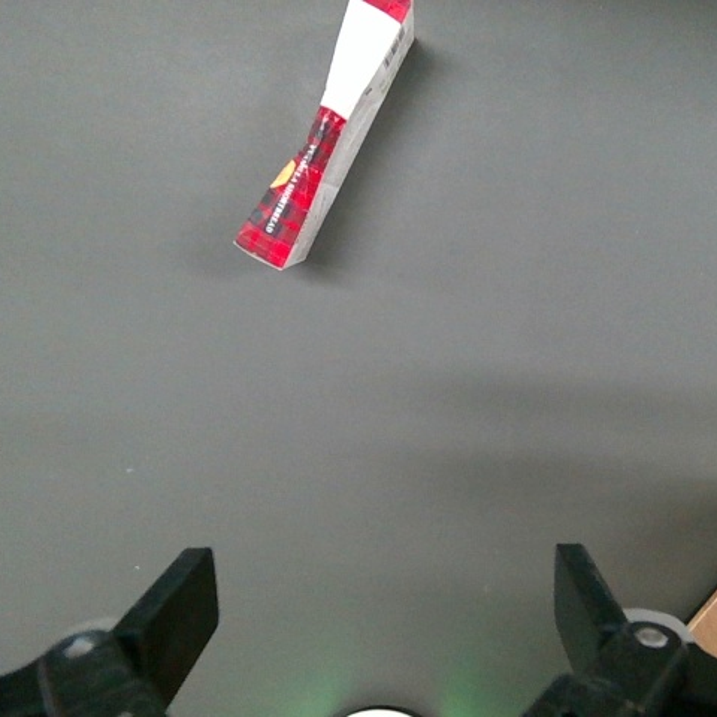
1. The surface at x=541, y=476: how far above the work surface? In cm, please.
0.0
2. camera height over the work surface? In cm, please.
52.5
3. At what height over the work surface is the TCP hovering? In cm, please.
37.9
